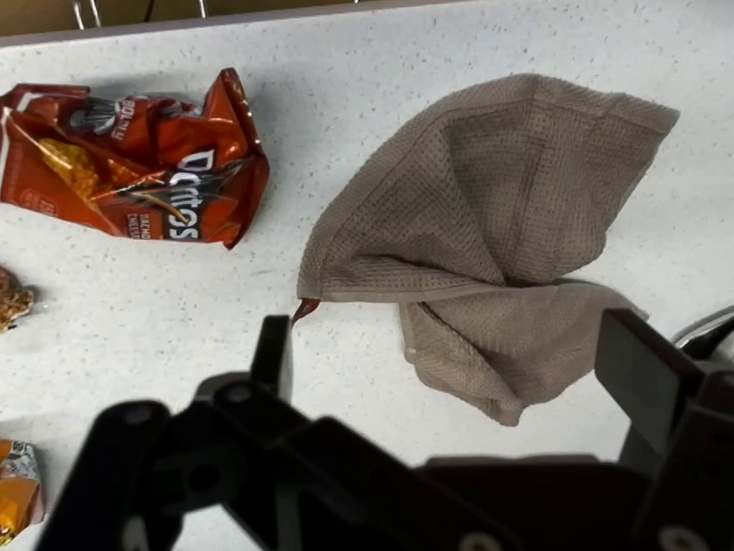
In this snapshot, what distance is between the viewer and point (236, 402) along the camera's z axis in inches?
4.39

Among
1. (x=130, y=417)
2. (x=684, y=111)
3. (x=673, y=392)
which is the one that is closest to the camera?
(x=130, y=417)

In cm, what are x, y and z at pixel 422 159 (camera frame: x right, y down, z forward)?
(3.4, -7.2, 35.7)

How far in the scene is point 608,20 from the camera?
362mm

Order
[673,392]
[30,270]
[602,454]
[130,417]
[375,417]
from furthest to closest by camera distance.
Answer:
[602,454]
[375,417]
[30,270]
[673,392]
[130,417]

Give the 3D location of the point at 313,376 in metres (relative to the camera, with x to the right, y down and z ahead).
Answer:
(-0.044, 0.081, 0.459)

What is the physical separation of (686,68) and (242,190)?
308 mm

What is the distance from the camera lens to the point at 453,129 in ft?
1.19

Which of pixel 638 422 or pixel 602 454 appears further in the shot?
pixel 602 454

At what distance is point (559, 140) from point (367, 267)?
155 mm

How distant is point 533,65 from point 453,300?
0.16 m

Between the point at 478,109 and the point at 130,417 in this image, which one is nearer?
the point at 130,417

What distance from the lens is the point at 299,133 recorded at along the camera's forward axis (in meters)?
0.35

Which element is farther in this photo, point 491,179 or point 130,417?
point 491,179

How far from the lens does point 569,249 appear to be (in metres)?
0.44

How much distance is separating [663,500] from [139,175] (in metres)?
0.27

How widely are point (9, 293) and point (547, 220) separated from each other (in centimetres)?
36.3

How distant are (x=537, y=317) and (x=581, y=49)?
0.626ft

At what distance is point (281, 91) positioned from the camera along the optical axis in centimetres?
33.1

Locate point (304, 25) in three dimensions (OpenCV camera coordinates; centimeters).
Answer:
(-3.5, -13.8, 31.5)

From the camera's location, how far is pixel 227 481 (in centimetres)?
11.6

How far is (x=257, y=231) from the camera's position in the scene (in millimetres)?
376

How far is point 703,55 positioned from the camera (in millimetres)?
394
